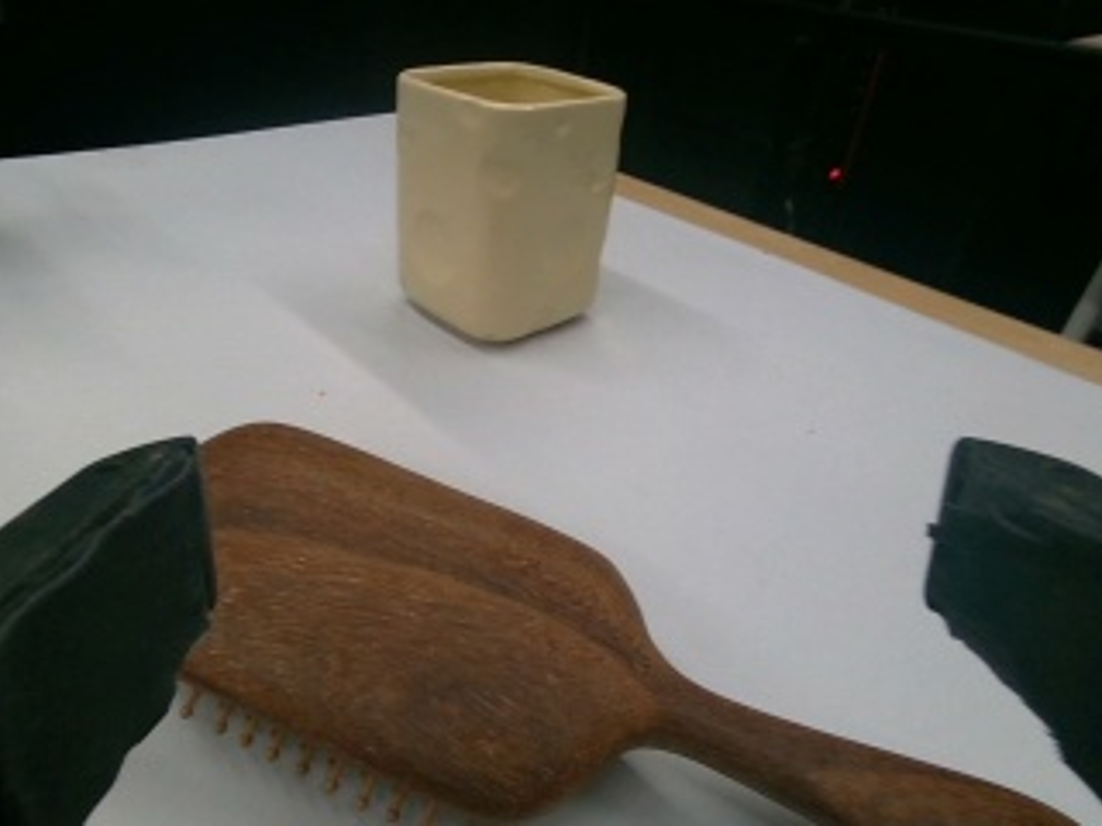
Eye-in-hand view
Give me the range from the camera to the cup. -> 307mm
How far is the hairbrush from where the picture was taken? -> 163mm
Straight-line distance, the cup seen at column 511, row 194 to the hairbrush seen at column 411, row 621? -> 199mm
Any idea how wide the cup is? -> 98mm
